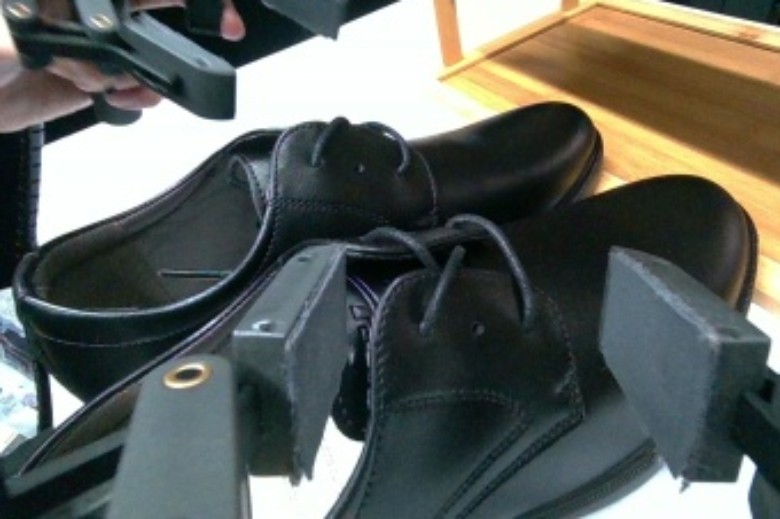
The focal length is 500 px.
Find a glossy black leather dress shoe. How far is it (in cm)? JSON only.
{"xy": [125, 283], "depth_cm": 18.6}
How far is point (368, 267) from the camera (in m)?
0.142
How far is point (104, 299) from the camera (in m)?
0.178
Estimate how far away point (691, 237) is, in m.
0.197
